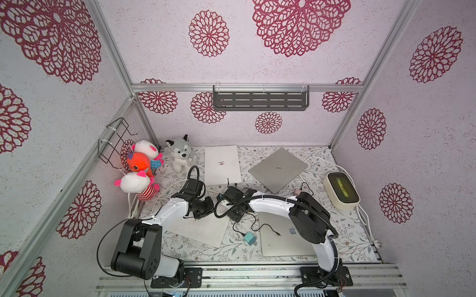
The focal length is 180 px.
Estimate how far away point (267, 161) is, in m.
1.15
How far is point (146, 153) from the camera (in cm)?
97.4
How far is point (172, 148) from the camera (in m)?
0.96
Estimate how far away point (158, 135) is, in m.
1.20
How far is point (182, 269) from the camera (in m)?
0.68
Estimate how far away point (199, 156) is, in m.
1.19
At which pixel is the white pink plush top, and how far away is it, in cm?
(146, 147), 95.2 cm
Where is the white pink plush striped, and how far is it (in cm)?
(140, 183), 82.1 cm
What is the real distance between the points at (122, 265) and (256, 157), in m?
0.89
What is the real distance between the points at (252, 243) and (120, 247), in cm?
54.2
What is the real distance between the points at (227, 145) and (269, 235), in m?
0.66
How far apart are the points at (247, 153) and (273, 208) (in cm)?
64.5
